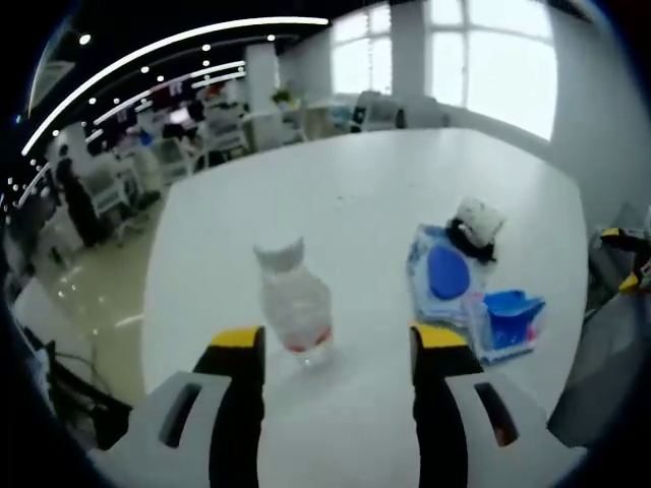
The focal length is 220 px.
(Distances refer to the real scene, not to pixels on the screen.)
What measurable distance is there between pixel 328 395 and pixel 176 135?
88.32 inches

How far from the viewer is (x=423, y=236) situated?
1.206 feet

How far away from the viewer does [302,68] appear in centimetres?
404.0

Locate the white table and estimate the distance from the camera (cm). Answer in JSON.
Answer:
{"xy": [376, 193], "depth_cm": 51.8}

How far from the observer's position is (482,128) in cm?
183.3

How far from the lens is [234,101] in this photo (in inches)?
168.80

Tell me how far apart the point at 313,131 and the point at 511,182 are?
2650 mm

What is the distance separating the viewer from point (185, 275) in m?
0.326

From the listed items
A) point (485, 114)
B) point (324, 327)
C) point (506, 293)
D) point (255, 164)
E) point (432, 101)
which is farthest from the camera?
point (485, 114)

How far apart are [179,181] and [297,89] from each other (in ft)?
17.360

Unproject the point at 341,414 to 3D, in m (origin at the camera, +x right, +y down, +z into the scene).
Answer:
(0.007, 0.182, 0.170)

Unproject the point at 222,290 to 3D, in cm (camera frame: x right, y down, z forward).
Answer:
(-17.8, 8.1, 30.3)

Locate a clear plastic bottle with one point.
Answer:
[295, 306]

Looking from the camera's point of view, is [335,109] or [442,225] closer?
[442,225]

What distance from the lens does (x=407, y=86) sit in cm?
239.3

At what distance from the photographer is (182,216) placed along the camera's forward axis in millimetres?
489

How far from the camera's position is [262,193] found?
549 mm

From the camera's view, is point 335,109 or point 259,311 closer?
point 259,311

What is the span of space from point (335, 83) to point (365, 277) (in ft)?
15.071
